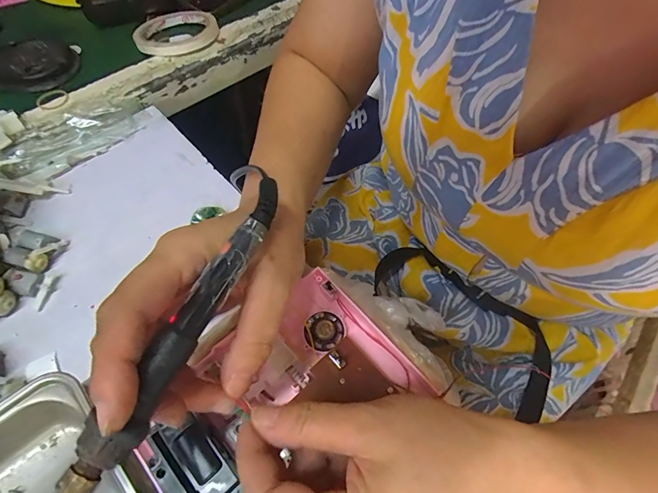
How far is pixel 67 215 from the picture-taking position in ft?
1.15

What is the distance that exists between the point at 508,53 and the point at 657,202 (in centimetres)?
10.1

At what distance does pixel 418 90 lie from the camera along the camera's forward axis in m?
0.23

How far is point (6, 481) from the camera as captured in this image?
23.9 cm

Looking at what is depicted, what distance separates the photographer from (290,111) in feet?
1.00

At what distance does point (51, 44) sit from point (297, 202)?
0.43 metres

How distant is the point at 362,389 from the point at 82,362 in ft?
0.71

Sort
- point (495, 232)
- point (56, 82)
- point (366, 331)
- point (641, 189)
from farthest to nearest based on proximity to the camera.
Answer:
point (56, 82) → point (366, 331) → point (495, 232) → point (641, 189)

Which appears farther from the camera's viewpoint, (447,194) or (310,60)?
(310,60)

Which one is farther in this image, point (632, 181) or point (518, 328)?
point (518, 328)

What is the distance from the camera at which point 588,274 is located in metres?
0.21

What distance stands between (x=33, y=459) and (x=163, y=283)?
0.20 meters

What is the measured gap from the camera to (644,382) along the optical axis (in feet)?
1.81

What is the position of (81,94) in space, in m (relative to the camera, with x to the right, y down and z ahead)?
(-0.265, -0.163, 0.405)

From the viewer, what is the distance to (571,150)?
0.609 feet

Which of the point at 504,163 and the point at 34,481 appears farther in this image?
the point at 34,481

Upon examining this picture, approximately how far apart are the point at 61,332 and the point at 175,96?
0.29m

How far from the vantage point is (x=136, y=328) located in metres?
0.14

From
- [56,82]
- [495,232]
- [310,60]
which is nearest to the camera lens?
[495,232]

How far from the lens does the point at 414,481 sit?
0.15 metres

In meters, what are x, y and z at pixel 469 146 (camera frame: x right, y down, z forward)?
(0.082, -0.058, 0.220)

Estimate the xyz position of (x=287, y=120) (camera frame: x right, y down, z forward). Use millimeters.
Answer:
(-33, -99, 298)

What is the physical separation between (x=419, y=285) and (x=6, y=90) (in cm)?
48.5
